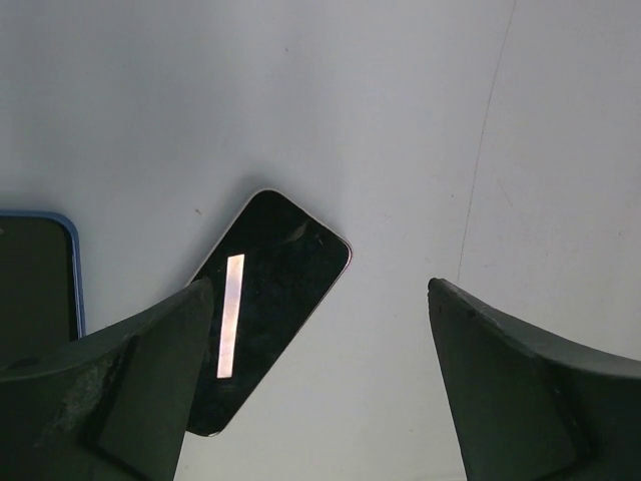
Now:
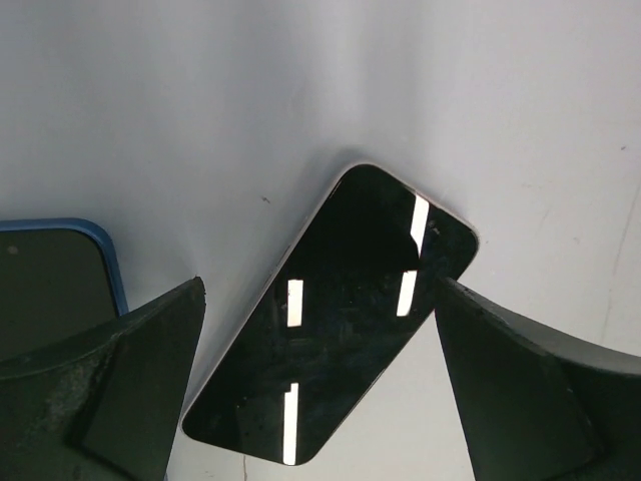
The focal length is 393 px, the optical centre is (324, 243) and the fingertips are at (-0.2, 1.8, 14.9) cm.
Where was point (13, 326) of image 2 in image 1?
out of view
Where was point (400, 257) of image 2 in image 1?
[294, 259]
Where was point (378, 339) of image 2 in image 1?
[277, 325]
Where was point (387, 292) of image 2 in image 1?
[284, 286]
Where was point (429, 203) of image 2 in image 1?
[315, 222]
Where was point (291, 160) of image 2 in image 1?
[217, 184]
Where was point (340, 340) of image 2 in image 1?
[249, 323]
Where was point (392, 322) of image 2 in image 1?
[288, 311]
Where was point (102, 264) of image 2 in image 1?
[66, 250]
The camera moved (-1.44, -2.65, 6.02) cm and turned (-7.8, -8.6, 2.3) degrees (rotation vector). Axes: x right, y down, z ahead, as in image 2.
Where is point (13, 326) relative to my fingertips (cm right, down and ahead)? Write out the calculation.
Same point in image 1: out of view, so can't triangulate
Depth by eye ≈ 13.5 cm
Right of the camera = (x - centre x) × depth / focal length = (13 - 324) × 13.5 / 393 = -10.7 cm
Down from the camera = (y - centre y) × depth / focal length = (326 - 243) × 13.5 / 393 = 2.9 cm
Offset = (right, down, depth) - fingertips = (-10.7, 2.9, 13.5) - (-0.2, 1.8, 14.9) = (-10.5, 1.1, -1.4) cm
Would the fingertips close on that exact spot? no
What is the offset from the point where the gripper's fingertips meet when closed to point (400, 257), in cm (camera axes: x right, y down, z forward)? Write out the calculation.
Same point in image 1: (294, 259)
Lens distortion: small
With the camera's turn undone = (294, 259) rotated by (7.8, 8.6, -2.3) degrees = (353, 205)
Parallax in y = 205 - 257 = -52 px
Pixels from centre = 205 - 243 = -38 px
Depth = (focal length × move down - pixels from centre × move ahead) / parallax = (393 × (-2.65) - (-38) × 6.02) / (-52) = (-1041.45 - (-228.76)) / (-52) = -812.69 / (-52) = 15.6 cm
Right of the camera = (x - centre x) × depth / focal length = (400 - 324) × 15.6 / 393 = 3.0 cm
Down from the camera = (y - centre y) × depth / focal length = (257 - 243) × 15.6 / 393 = 0.6 cm
Offset = (right, down, depth) - fingertips = (3.0, 0.6, 15.6) - (-0.2, 1.8, 14.9) = (3.2, -1.2, 0.7) cm
Would the fingertips close on that exact spot? maybe
